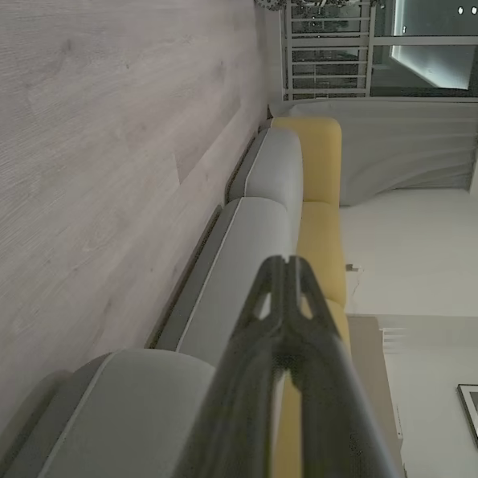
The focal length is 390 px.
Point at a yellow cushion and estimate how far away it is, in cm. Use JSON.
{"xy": [317, 129], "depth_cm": 298.9}
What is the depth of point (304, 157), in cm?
303.5
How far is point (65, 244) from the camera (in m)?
0.772
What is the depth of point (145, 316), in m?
1.133
